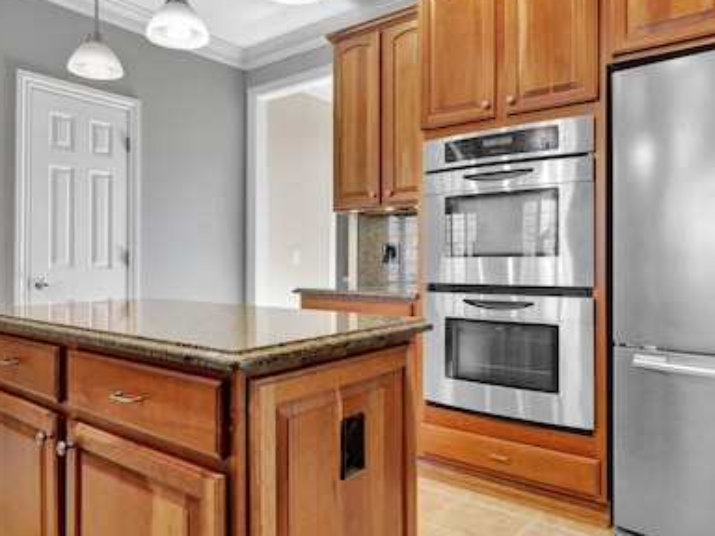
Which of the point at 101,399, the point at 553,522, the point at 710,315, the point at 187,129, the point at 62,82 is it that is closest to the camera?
the point at 101,399

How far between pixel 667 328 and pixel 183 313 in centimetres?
172

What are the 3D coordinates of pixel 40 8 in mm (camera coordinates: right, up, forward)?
(-1907, 1559, 3263)

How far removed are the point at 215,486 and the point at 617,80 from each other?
209cm

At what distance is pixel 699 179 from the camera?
2.11m

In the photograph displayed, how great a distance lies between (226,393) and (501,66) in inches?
82.9

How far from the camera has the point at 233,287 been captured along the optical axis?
4.62 m

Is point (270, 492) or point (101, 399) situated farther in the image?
point (101, 399)

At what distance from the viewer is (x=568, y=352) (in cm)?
243

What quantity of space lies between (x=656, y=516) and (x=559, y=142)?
1.47 metres

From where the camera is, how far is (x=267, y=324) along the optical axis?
55.9 inches

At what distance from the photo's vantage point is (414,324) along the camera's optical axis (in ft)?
4.89

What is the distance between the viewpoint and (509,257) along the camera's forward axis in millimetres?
2579

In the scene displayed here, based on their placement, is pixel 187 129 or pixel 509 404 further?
pixel 187 129

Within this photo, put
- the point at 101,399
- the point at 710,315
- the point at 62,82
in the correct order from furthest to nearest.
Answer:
the point at 62,82 → the point at 710,315 → the point at 101,399

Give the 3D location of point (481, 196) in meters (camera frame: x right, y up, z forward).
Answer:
(0.56, 0.33, 2.67)

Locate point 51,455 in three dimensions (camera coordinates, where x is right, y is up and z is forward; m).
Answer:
(-0.79, -0.48, 1.43)

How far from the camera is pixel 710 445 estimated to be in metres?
2.09

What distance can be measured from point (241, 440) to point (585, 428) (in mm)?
1788

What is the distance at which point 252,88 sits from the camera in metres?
4.62

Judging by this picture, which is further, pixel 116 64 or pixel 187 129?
pixel 187 129

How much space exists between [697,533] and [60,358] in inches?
85.6

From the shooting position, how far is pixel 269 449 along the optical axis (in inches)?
42.9
